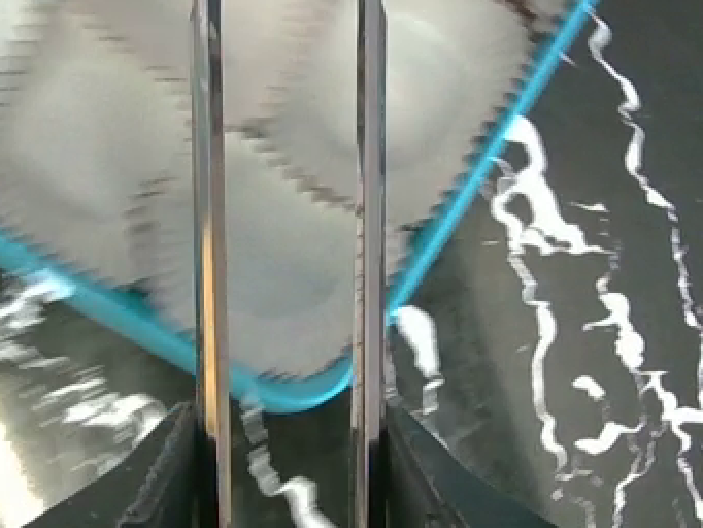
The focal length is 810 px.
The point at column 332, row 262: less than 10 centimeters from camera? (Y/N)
N
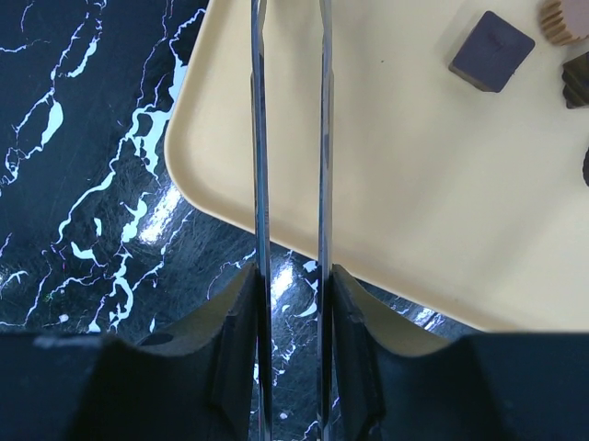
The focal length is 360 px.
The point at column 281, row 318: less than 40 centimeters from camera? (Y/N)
Y
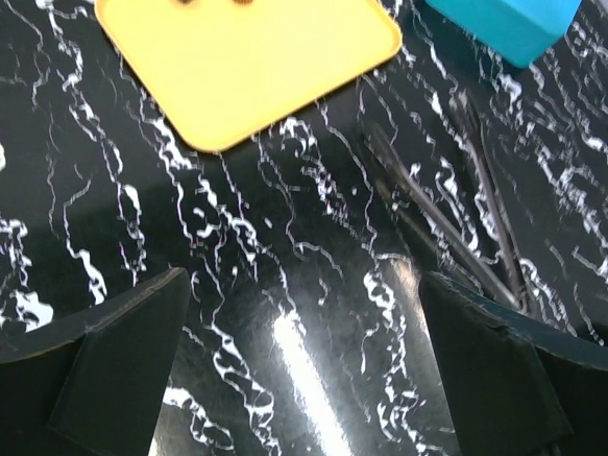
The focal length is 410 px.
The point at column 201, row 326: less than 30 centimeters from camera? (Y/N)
N
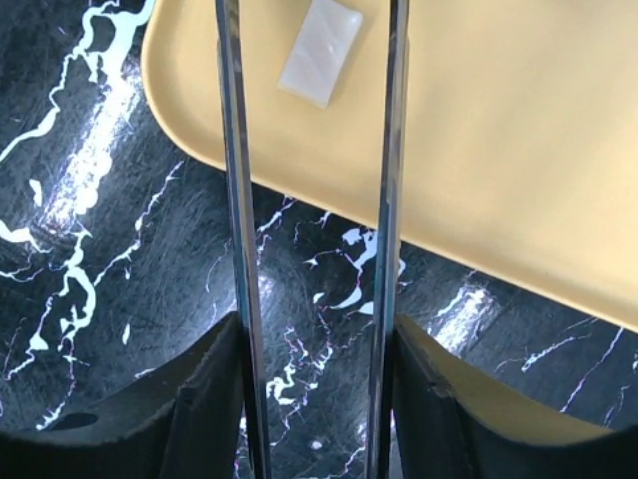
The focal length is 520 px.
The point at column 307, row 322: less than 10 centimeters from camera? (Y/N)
N
